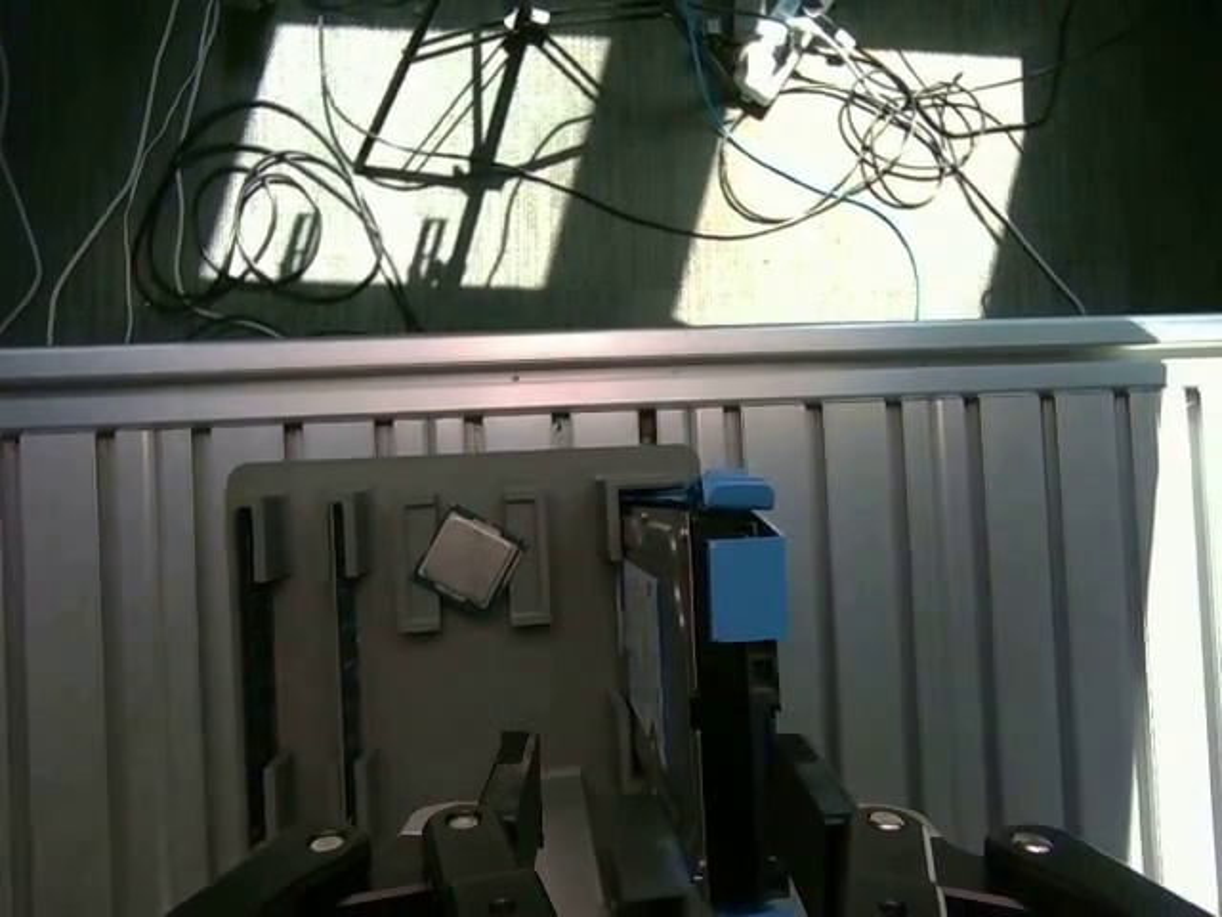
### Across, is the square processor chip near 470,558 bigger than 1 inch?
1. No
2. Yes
2. Yes

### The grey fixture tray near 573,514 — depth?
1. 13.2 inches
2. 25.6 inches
1. 13.2 inches

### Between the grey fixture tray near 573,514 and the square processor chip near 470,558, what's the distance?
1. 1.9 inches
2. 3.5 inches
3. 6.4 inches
1. 1.9 inches

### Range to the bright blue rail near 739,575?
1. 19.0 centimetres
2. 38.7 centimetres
1. 19.0 centimetres

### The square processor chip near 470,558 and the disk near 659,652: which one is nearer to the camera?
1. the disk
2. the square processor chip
1. the disk

